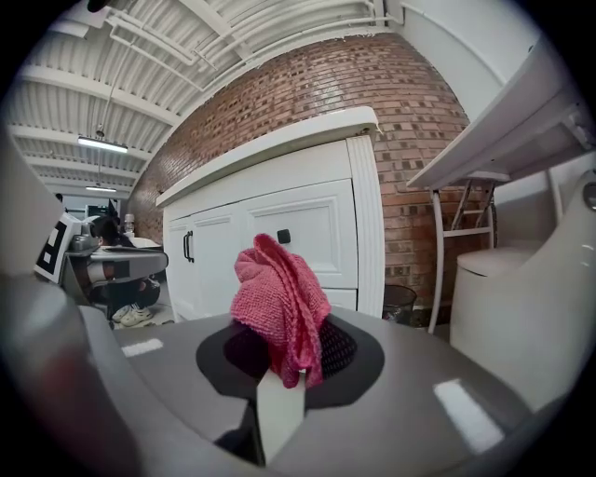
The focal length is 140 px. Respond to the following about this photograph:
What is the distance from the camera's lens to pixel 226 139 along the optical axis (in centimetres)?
103.7

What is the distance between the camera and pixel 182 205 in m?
0.512

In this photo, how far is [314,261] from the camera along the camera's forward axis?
29.7 cm

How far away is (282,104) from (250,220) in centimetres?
103.7

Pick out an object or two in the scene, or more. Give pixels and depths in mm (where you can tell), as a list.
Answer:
- cloth [277,299]: 71 mm
- dark bin [399,303]

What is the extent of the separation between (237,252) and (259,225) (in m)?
0.109

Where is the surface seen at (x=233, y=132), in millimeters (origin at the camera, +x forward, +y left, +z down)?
(1006, 568, -904)

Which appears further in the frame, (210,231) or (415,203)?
(415,203)

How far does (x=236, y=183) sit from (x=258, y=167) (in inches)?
3.42

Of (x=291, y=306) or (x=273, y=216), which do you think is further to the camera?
(x=273, y=216)

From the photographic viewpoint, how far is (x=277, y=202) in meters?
0.325

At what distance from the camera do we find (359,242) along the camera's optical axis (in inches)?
10.23

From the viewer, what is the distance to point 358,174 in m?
0.256

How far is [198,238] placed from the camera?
456 mm

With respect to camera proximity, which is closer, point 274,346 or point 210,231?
point 274,346

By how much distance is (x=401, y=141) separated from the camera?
58.4 cm

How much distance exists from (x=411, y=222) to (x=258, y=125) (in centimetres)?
121.2

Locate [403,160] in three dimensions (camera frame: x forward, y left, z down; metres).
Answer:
(0.593, -0.560, -0.401)
